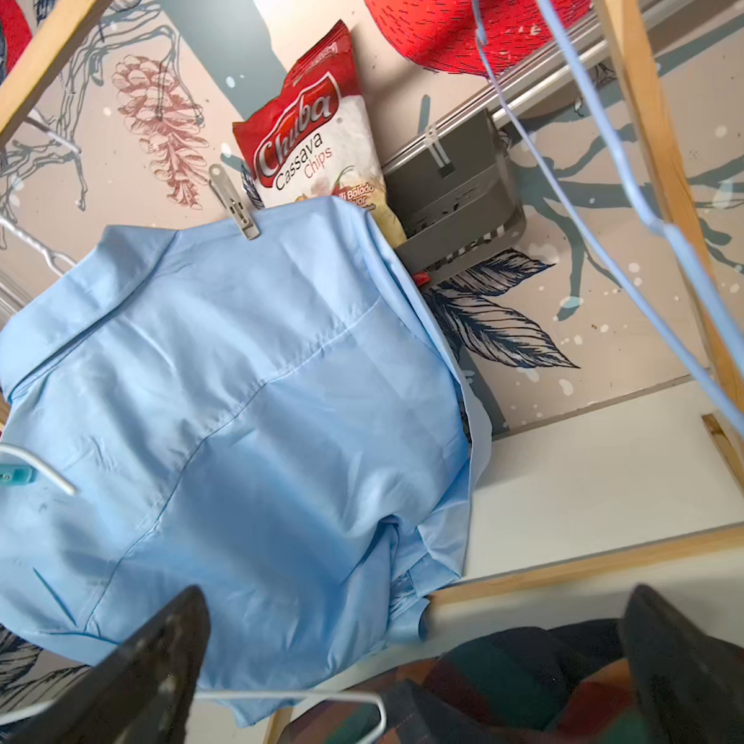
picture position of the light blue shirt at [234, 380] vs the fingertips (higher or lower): Higher.
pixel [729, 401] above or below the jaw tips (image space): Above.
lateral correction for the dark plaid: 8.5 cm right.
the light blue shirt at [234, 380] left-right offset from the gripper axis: 15.4 cm left.
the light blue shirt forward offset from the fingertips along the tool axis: 24.9 cm.
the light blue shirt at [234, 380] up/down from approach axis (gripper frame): 8.0 cm down.
